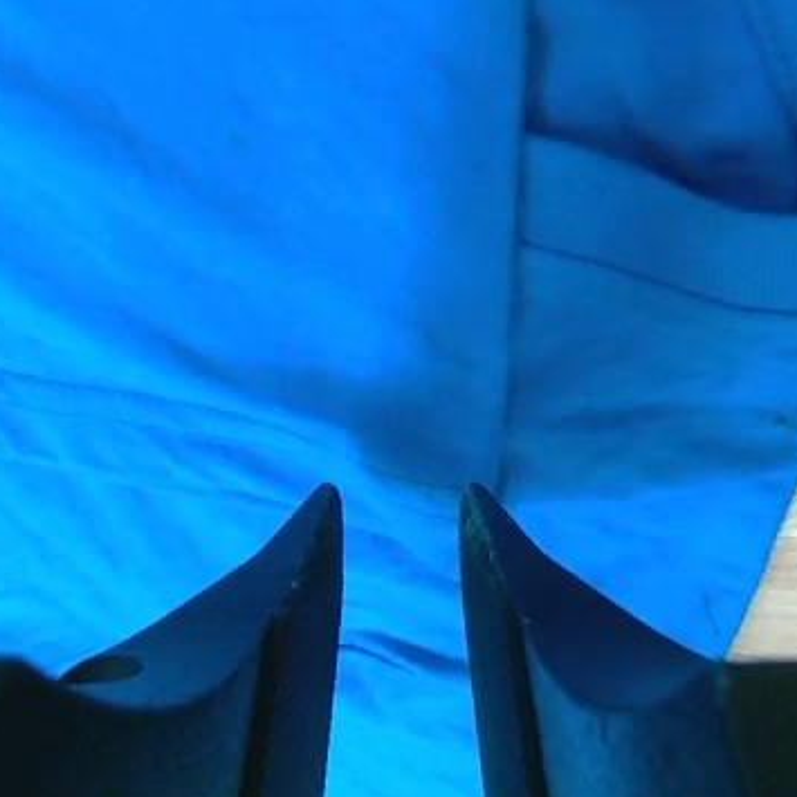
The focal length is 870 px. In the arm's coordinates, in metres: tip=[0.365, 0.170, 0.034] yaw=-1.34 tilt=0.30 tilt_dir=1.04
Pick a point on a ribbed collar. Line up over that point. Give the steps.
Ribbed collar: at (710, 257)
Going straight down, the gripper lands at: (416, 462)
Offset right in the picture ≈ 0.042 m
Offset up in the picture ≈ 0.048 m
Picture right, in the arm's axes = (cos(yaw), sin(yaw)) = (cos(-1.34), sin(-1.34)) = (0.229, -0.973)
Picture up, in the arm's axes = (-sin(yaw), cos(yaw)) = (0.973, 0.229)
Move = offset right * picture right + offset up * picture up = 0.042 * (0.229, -0.973) + 0.048 * (0.973, 0.229) = (0.056, -0.030) m
New position = tip + move = (0.365, 0.170) + (0.056, -0.030) = (0.421, 0.140) m
Distance to move = sqrt(0.056^2 + (-0.030)^2) = 0.064 m
Lined up before moving (within 0.02 m)? 0.064 >= 0.02, so no
